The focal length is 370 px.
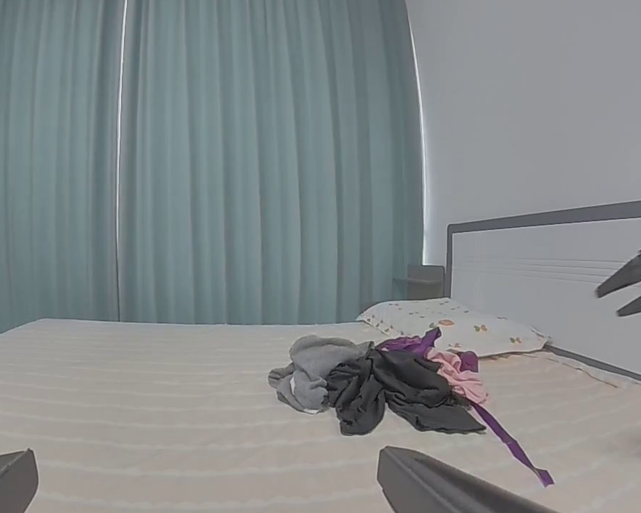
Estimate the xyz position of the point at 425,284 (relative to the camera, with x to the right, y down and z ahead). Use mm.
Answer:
(546, 138, 1978)

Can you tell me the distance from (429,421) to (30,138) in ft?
7.570

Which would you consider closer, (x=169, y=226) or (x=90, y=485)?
(x=90, y=485)

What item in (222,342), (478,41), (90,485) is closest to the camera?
(90,485)

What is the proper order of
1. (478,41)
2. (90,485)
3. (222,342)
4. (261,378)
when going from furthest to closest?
1. (478,41)
2. (222,342)
3. (261,378)
4. (90,485)

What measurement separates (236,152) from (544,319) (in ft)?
5.180

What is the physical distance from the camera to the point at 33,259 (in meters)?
1.679

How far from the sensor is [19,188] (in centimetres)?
164.8

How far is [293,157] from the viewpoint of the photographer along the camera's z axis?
6.541ft

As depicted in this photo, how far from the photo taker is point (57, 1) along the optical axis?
1672 mm

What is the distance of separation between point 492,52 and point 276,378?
151.6 cm

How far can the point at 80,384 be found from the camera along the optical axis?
2.321ft

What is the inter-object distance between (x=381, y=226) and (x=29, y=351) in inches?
70.39

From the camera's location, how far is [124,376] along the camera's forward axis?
79.7 centimetres

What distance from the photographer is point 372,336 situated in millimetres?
1421

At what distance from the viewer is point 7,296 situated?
5.388 ft

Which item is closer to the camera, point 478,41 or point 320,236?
point 478,41

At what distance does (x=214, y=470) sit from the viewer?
1.542 ft

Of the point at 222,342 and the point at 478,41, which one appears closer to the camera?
the point at 222,342

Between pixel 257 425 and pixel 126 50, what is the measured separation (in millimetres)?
2118

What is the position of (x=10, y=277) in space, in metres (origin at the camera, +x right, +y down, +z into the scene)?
(-1.750, 0.103, 1.645)

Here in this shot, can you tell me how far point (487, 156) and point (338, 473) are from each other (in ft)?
4.753

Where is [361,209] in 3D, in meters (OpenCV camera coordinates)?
(0.229, -0.257, 2.095)
